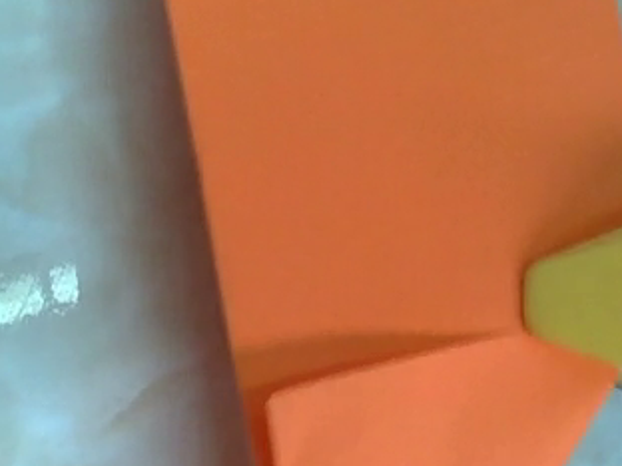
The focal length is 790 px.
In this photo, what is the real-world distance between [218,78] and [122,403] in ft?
0.233

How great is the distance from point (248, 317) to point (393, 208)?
0.117ft

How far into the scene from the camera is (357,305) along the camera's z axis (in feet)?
0.494

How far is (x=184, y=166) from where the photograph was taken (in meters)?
0.186

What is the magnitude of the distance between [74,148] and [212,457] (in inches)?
3.00

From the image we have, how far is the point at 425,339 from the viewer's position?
0.152m

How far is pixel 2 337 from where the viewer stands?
0.149 metres

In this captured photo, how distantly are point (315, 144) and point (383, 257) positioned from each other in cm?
2.6

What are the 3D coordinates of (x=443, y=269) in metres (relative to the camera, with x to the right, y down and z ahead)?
(0.026, 0.007, 0.154)

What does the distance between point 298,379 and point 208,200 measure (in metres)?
0.038

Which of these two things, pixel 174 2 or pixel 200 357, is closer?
pixel 174 2

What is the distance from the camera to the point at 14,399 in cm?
14.9

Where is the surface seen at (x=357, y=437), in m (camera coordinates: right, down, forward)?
(0.009, 0.038, 0.142)

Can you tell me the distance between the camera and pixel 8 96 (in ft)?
0.519

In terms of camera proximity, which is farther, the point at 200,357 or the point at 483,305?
the point at 200,357

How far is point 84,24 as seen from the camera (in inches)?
6.82

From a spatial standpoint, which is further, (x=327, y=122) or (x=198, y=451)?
(x=198, y=451)

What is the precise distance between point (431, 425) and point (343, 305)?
28 mm

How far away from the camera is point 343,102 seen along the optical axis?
0.510 ft

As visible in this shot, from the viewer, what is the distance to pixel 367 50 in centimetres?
15.8

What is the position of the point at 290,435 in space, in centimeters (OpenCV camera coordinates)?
(-0.4, 3.6, 13.7)
